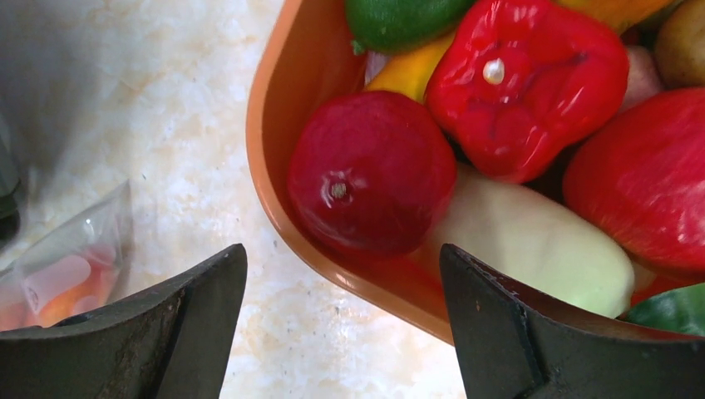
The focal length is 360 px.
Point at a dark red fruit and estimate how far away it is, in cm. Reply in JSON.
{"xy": [371, 182], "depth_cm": 13.0}
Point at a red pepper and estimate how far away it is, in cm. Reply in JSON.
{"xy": [527, 86], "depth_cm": 13.6}
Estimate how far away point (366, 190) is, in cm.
13.1
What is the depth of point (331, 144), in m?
0.136
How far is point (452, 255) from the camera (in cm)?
13.2
